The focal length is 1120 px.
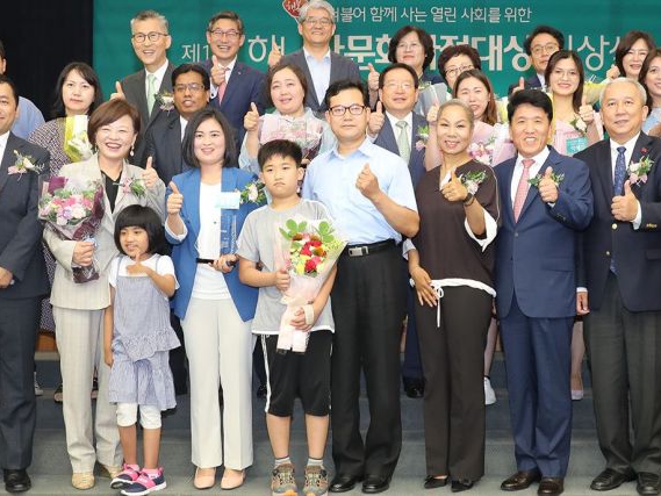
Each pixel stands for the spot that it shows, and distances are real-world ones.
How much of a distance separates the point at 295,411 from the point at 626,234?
1.85 metres

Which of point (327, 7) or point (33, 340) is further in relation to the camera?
point (327, 7)

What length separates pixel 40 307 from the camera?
5.07m

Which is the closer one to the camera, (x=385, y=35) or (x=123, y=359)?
(x=123, y=359)

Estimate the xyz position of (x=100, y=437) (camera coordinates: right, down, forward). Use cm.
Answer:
(-102, 84, 499)

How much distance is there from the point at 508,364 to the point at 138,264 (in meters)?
1.65

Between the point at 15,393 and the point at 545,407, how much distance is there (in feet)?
7.57

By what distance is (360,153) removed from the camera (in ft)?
15.7

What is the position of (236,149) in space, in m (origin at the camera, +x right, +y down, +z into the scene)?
(-0.42, -0.44, 5.01)

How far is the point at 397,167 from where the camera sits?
15.6 ft

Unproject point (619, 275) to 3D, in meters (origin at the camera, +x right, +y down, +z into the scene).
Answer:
(1.21, 0.12, 4.66)

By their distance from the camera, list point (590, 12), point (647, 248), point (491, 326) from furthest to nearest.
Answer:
point (590, 12) → point (491, 326) → point (647, 248)

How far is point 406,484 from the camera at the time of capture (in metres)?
4.91

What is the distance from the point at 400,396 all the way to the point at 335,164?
1.20m

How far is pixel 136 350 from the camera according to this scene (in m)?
4.81

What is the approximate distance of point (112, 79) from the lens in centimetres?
817

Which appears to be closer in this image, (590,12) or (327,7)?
(327,7)

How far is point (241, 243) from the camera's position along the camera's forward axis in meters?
4.75

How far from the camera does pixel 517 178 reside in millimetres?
4803

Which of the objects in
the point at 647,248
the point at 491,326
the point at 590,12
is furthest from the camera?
the point at 590,12

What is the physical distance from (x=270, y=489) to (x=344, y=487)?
0.34 metres

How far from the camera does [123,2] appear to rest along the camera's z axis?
26.6 ft

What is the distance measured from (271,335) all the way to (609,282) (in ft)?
4.75
